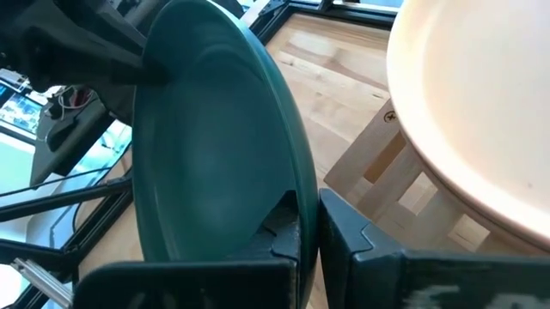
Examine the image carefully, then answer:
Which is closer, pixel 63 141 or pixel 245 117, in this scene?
pixel 245 117

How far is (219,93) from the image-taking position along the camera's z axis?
0.482 feet

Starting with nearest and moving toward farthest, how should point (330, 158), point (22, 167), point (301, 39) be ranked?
point (330, 158) < point (301, 39) < point (22, 167)

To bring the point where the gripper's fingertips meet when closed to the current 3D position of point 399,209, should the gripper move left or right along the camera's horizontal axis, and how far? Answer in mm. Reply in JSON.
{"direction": "right", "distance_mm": 50}

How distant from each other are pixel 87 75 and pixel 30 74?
28mm

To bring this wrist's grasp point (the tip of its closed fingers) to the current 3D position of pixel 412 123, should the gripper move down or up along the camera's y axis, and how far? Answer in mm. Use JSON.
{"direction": "up", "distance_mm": 32}

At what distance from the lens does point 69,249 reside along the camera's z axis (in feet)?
1.949

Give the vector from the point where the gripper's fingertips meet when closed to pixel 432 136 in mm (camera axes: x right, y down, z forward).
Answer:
(52, -27, 5)

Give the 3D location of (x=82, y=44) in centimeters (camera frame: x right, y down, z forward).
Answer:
(-11.8, -6.6, 16.4)

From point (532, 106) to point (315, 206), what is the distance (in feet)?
0.315

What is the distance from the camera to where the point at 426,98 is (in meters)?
0.129

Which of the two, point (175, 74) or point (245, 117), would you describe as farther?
point (175, 74)

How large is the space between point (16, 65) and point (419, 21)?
22.2 cm

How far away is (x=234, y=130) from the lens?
0.465 ft

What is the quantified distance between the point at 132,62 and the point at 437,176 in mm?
185

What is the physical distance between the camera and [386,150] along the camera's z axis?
15.9 centimetres

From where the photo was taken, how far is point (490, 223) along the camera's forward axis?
99 millimetres

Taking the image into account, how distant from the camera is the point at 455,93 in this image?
12.6 centimetres

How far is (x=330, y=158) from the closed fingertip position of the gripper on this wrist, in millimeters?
279

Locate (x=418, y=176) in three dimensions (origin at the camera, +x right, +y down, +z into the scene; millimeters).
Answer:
(71, 11, 143)

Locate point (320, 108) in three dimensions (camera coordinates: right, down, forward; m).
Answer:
(0.063, -0.073, 0.434)

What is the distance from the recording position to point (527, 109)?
0.355ft

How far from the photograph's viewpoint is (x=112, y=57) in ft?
0.565

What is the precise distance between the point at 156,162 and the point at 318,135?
0.263m

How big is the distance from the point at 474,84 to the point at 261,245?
4.79 inches

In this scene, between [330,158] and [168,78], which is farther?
[330,158]

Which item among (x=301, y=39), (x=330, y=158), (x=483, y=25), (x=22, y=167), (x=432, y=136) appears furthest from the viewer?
(x=22, y=167)
